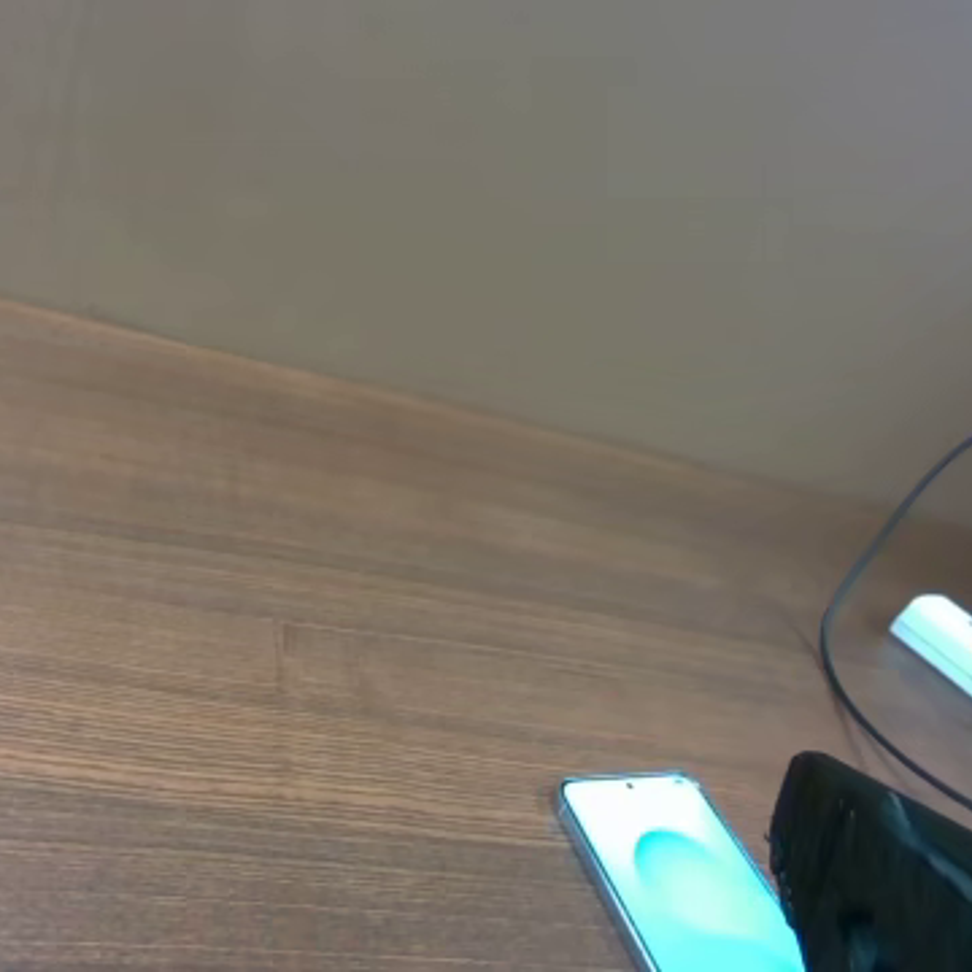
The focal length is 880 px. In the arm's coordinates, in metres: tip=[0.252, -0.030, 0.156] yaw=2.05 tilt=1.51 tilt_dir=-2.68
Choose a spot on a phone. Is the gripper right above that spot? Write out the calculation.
Phone: at (692, 900)
Spot straight below the gripper: below the image
Gap right in the image ≈ 0.176 m
Gap up in the image ≈ 0.131 m
Image right, in the arm's axes = (cos(yaw), sin(yaw)) = (cos(2.05), sin(2.05)) = (-0.461, 0.887)
Image up, in the arm's axes = (-sin(yaw), cos(yaw)) = (-0.887, -0.461)
Move = gap right × image right + gap up × image up = 0.176 × (-0.461, 0.887) + 0.131 × (-0.887, -0.461) = (-0.197, 0.096) m
Target = tip + move = (0.252, -0.030) + (-0.197, 0.096) = (0.055, 0.066) m
Length of the move = √((-0.197)² + 0.096²) = 0.219 m
Lined up (within 0.02 m)? 0.219 ≥ 0.02, so no
